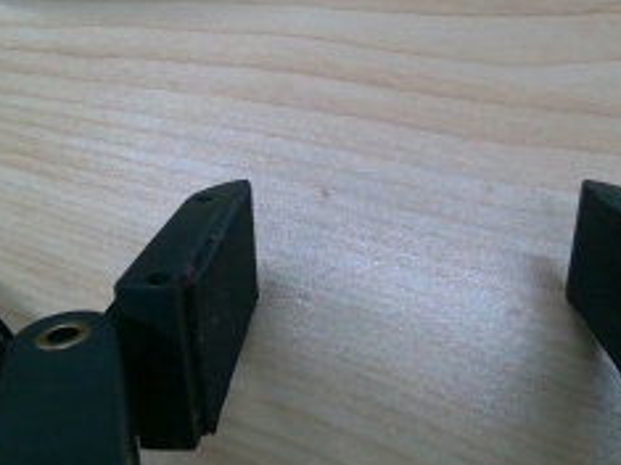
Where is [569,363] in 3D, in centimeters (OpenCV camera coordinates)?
(4.6, 2.3, 9.8)

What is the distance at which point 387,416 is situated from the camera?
0.320 ft

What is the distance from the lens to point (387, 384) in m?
0.10

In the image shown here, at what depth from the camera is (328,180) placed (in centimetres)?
11.8

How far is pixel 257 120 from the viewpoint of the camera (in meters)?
0.13

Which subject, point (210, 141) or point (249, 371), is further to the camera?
point (210, 141)

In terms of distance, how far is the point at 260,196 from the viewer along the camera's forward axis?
0.12 m

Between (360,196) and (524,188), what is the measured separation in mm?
34

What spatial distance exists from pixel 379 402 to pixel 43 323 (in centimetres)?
5.5

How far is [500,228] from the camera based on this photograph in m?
0.11

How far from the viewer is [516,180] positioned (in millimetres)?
115

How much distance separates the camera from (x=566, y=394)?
0.10 meters

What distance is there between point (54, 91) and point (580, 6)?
12.7 centimetres

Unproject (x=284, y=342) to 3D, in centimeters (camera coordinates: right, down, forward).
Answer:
(-0.4, 1.9, 10.5)

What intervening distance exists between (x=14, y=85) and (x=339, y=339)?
96 millimetres

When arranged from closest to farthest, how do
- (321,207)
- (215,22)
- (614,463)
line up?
(614,463)
(321,207)
(215,22)

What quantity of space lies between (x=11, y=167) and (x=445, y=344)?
3.78 inches

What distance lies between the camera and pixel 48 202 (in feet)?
0.40

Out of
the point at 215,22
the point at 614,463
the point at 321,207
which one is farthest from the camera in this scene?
the point at 215,22

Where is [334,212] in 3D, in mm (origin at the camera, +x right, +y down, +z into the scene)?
(5, -4, 115)

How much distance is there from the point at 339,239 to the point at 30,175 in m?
0.07

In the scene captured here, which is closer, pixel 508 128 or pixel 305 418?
pixel 305 418

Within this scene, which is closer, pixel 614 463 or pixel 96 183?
pixel 614 463
